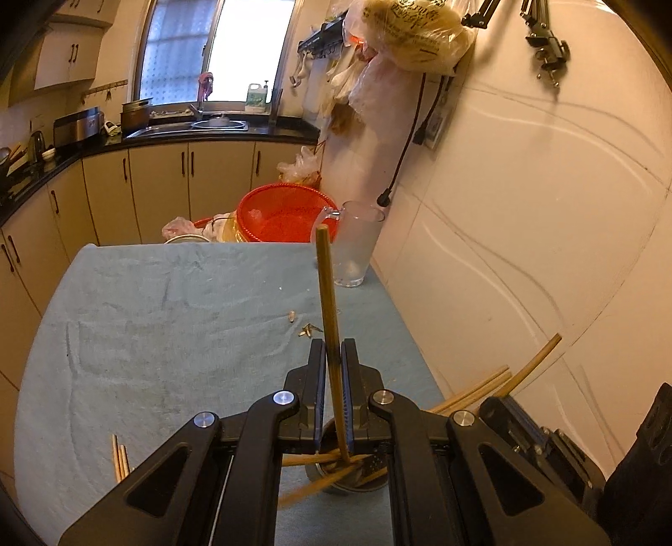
[request] what's the real distance the blue-cloth counter at (x=168, y=319) to the dark holder cup at (x=349, y=487)
Roughly is fine.
[reply] approximately 350 millimeters
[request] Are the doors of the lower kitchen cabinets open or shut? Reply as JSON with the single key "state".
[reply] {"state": "shut"}
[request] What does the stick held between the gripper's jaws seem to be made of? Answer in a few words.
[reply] Wood or bamboo
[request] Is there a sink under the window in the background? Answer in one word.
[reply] Yes
